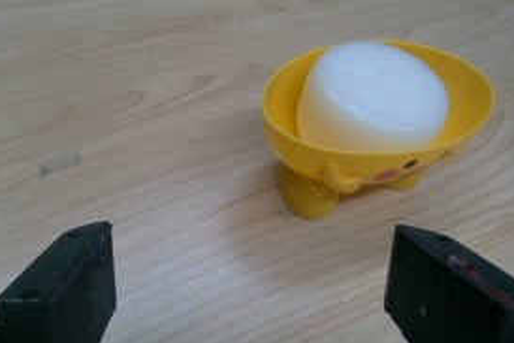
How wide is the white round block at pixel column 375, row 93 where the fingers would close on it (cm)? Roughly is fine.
6
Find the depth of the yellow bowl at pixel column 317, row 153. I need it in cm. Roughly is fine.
17
